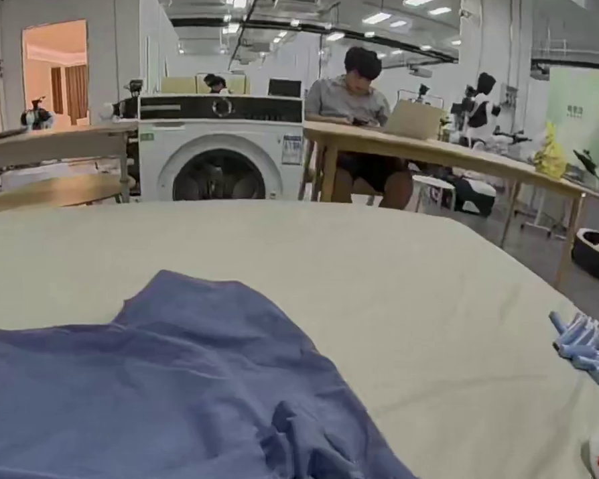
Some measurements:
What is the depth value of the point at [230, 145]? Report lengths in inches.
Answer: approximately 52.3in
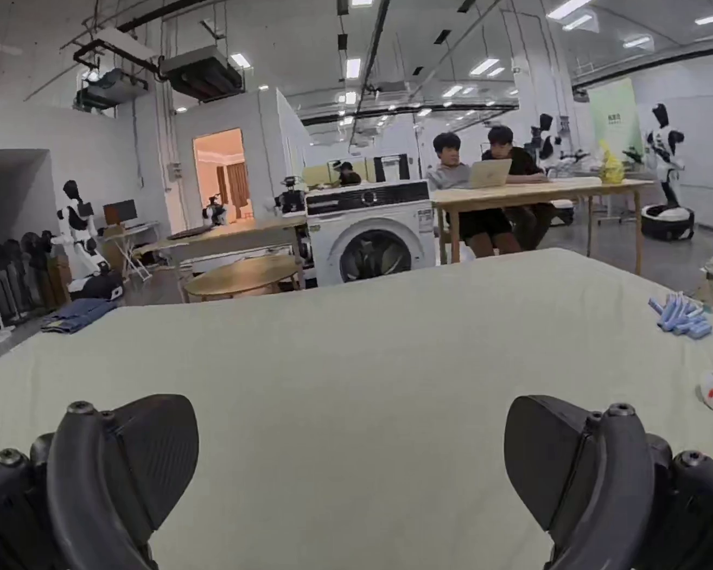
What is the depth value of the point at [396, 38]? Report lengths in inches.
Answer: approximately 272.0in
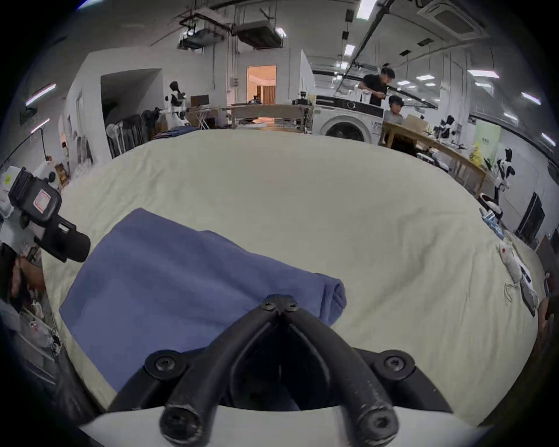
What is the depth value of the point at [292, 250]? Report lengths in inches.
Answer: approximately 6.8in
